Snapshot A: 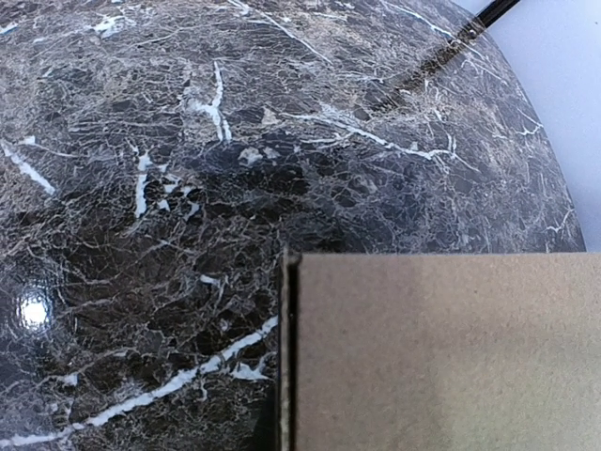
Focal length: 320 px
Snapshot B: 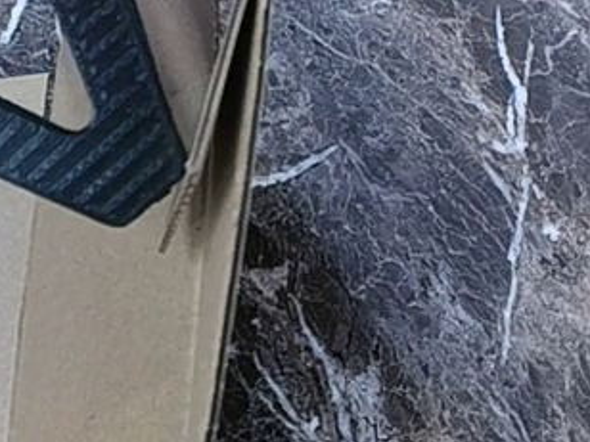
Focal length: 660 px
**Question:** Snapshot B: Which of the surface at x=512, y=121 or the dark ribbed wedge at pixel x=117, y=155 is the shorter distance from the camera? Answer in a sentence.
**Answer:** Of the surface at x=512, y=121 and the dark ribbed wedge at pixel x=117, y=155, the shallower in depth is the dark ribbed wedge at pixel x=117, y=155.

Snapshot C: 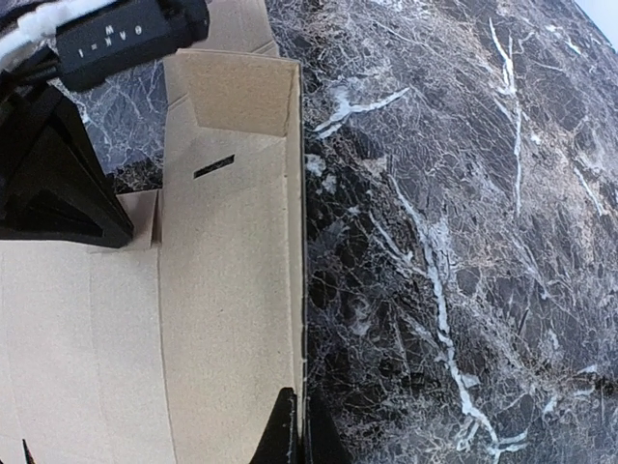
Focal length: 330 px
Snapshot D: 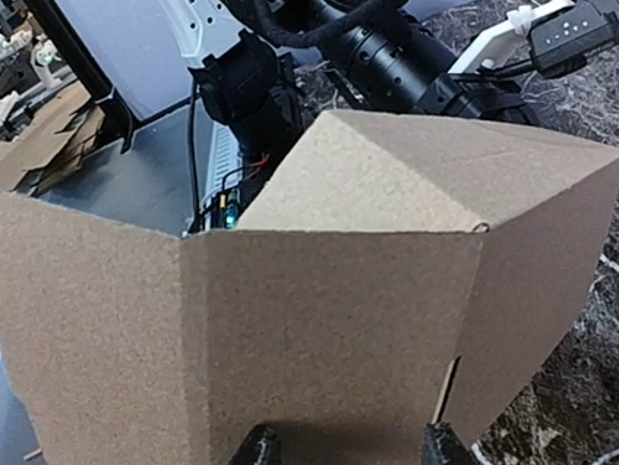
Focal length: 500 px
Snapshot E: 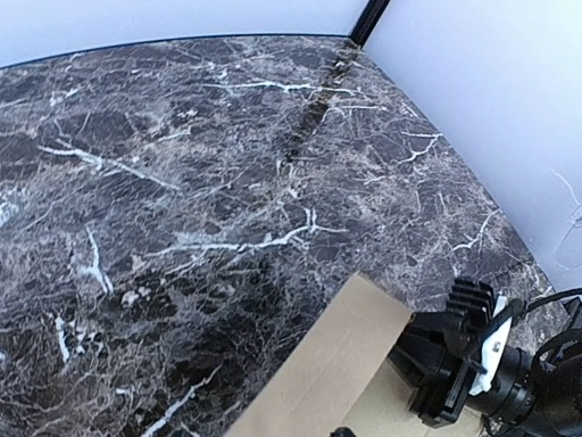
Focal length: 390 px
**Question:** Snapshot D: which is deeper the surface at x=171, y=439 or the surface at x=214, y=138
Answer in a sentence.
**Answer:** Between the surface at x=171, y=439 and the surface at x=214, y=138, the object deeper in the scene is the surface at x=214, y=138.

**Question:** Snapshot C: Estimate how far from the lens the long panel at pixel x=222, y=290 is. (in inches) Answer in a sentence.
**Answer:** Along the camera's viewing axis, the long panel at pixel x=222, y=290 is 6.6 inches out.

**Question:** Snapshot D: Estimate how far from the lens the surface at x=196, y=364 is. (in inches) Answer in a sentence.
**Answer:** From the lens, the surface at x=196, y=364 is about 3.6 inches away.

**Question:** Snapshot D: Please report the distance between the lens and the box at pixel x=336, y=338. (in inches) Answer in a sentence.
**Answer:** The distance from the camera to the box at pixel x=336, y=338 is 3.7 inches.

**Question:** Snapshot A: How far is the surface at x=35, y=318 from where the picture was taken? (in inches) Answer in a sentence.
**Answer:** The distance from the camera to the surface at x=35, y=318 is 4.9 inches.

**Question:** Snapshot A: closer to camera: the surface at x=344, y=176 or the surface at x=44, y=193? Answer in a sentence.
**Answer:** Between the surface at x=344, y=176 and the surface at x=44, y=193, the one that comes first in depth is the surface at x=44, y=193.

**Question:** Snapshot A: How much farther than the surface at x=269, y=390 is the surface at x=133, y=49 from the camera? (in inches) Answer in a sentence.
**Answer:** Taking the surface at x=269, y=390 as the reference, the surface at x=133, y=49 is farther away by 1.0 inches.

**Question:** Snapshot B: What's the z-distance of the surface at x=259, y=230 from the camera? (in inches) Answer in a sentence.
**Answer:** The surface at x=259, y=230 has a depth from the camera of 9.6 inches.

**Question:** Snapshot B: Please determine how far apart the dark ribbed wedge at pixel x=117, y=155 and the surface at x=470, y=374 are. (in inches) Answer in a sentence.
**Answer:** The distance of the dark ribbed wedge at pixel x=117, y=155 from the surface at x=470, y=374 is about 7.6 inches.

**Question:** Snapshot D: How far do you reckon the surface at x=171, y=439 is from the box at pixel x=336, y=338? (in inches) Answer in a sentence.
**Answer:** The vector from the surface at x=171, y=439 to the box at pixel x=336, y=338 has a length of 1.7 inches.

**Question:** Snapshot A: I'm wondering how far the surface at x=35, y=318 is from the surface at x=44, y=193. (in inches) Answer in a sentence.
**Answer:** Between the surface at x=44, y=193 and the surface at x=35, y=318, the distance is 2.7 inches.

